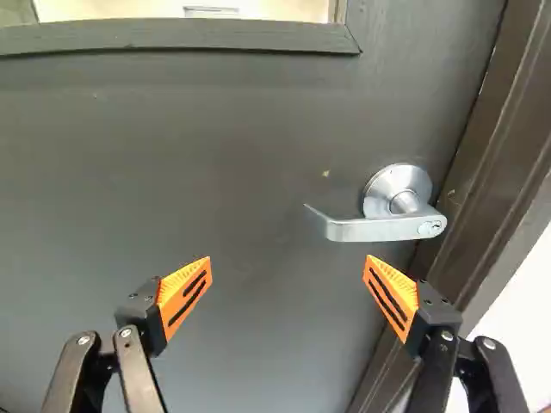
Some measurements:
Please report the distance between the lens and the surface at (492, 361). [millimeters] 89 mm.
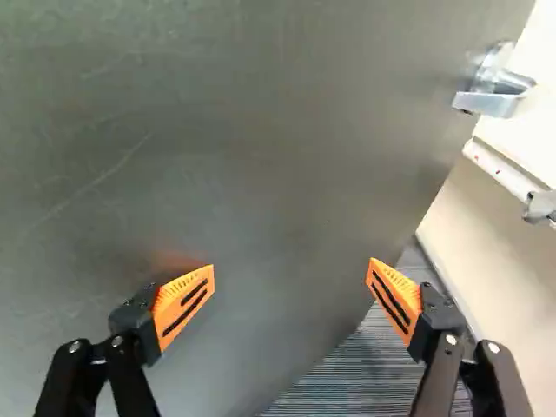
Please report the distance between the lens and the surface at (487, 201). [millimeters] 929 mm.
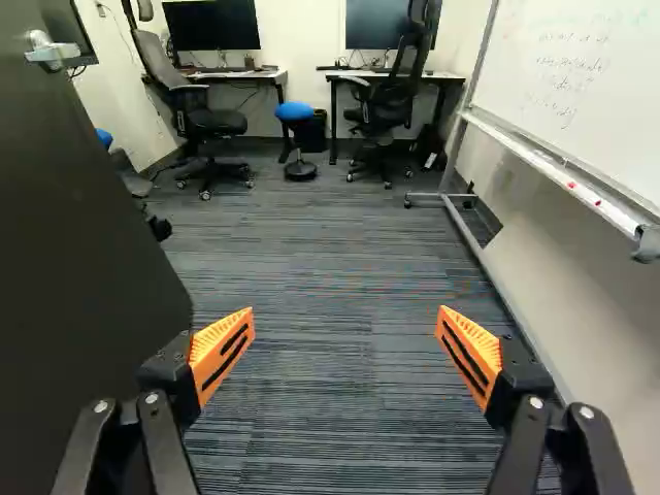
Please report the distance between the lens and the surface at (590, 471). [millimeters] 78 mm.
